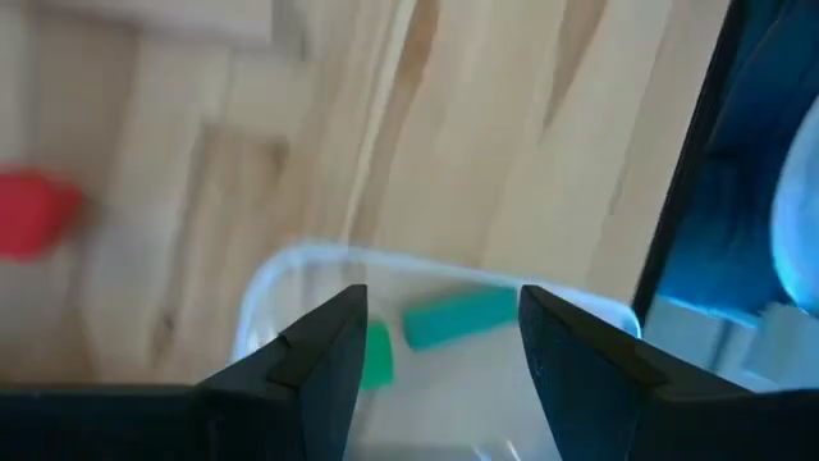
A scanner reads this picture one horizontal line at a time, beginning with the top line. Which of the red block at column 41, row 200 or the green block at column 458, row 315 does it reach first? -> The red block.
To drag a cursor across this photo from the green block at column 458, row 315 to the red block at column 41, row 200, which way would you move the mouse, right or left? -> Left.
Would choosing the green block at column 458, row 315 be an error if the request was for whichever of the green block at column 458, row 315 and the red block at column 41, row 200 is further left in the image? -> Yes.
